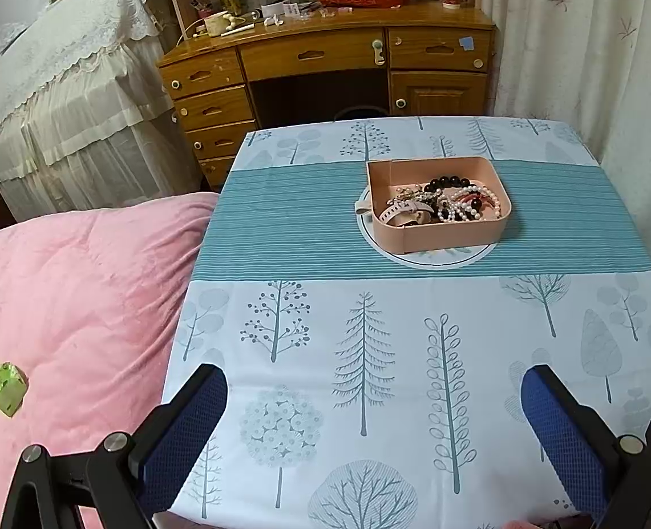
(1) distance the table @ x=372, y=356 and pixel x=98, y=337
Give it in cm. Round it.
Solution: about 57 cm
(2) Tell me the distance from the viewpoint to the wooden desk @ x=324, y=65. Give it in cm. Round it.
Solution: about 103 cm
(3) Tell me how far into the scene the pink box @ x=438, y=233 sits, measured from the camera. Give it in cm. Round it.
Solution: about 40 cm
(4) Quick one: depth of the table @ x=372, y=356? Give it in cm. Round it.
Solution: about 36 cm
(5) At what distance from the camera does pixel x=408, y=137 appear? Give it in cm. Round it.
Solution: about 57 cm
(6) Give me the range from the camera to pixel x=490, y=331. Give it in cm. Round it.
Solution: about 34 cm
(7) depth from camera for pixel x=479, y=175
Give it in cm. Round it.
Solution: about 47 cm
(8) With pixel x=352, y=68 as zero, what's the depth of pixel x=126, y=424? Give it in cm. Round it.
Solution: about -55 cm
